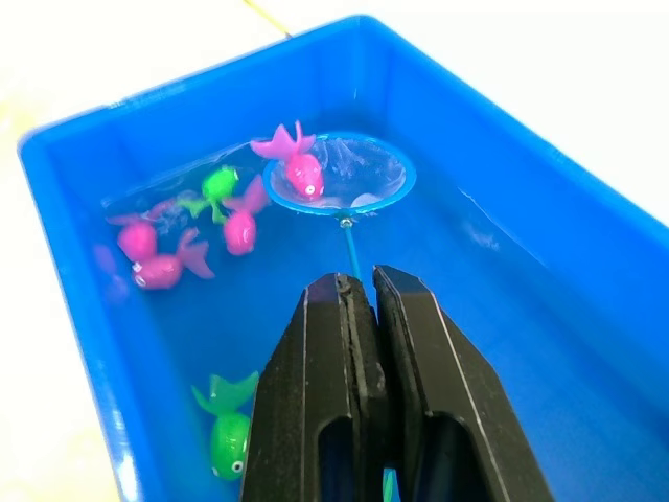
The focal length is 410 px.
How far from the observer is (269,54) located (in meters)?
0.22

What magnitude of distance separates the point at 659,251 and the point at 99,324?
0.20m

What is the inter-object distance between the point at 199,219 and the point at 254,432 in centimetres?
18.1

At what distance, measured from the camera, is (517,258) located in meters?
0.20

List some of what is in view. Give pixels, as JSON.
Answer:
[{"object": "small round blue-rimmed net", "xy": [341, 177]}]

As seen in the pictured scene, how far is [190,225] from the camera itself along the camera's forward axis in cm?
21.9

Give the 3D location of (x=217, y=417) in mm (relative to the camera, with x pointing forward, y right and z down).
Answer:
(156, -45, 65)

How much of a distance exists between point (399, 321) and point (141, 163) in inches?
8.18

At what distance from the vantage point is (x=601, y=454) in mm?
153

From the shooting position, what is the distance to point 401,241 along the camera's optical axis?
20.7 centimetres

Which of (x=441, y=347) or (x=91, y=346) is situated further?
(x=91, y=346)

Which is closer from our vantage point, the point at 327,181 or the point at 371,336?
the point at 371,336

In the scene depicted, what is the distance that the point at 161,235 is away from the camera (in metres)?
0.22

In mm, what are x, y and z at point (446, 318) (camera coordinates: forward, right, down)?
(70, 19, 12)

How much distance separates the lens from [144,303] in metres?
0.19

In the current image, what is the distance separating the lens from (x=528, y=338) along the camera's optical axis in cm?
17.8

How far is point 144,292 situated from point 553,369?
18.9cm

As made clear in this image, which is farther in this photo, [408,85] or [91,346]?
[408,85]
